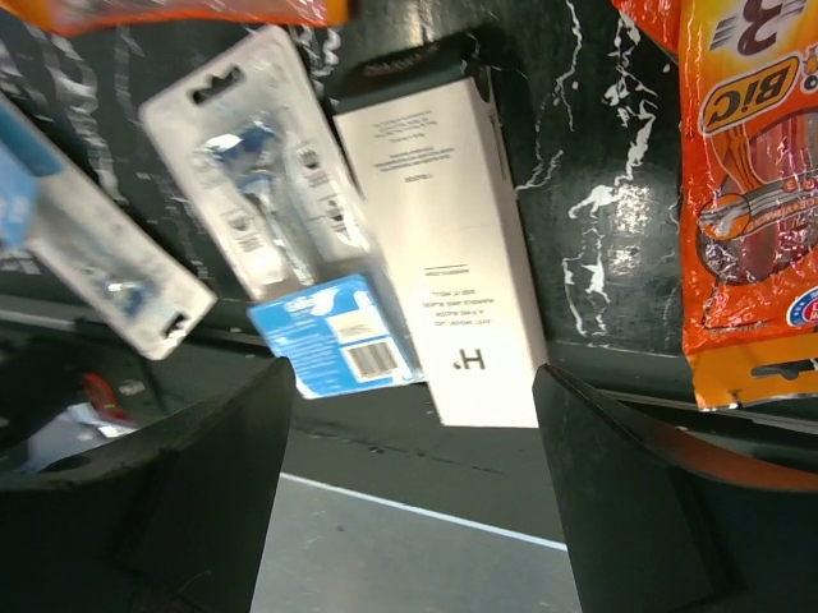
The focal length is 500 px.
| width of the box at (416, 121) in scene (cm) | 6.0 |
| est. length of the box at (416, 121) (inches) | 7.0 |
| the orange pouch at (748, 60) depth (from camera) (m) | 0.150 |
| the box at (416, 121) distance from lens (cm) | 18.5 |
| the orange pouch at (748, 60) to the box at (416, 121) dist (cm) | 10.7 |
